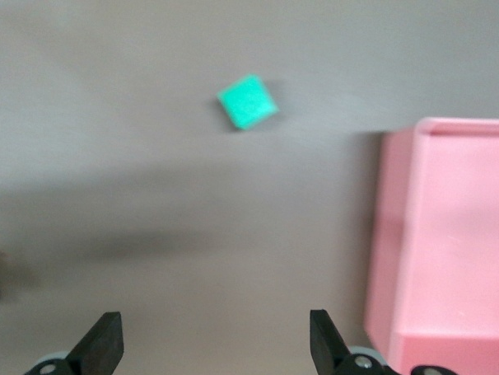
- the green cube located at (247, 102) relative offset (hand frame) (centimetres): 2.5 to the right, 14.9 up, 23.7 forward
- TCP to the pink bin located at (431, 309) along tool axis (centimetres): 29.5
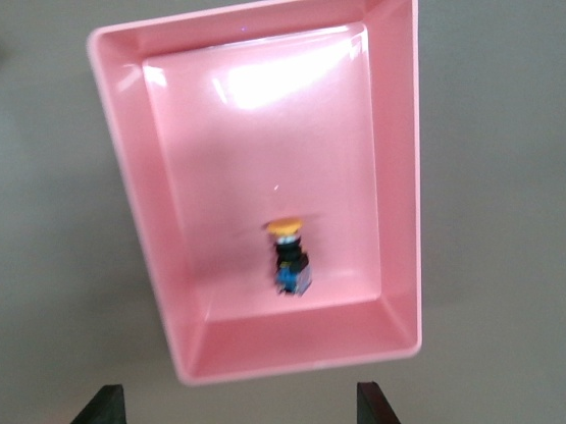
- the pink tray located at (259, 112) relative offset (hand frame) (centimetres): 0.5 to the right, 16.7 up, 25.7 forward
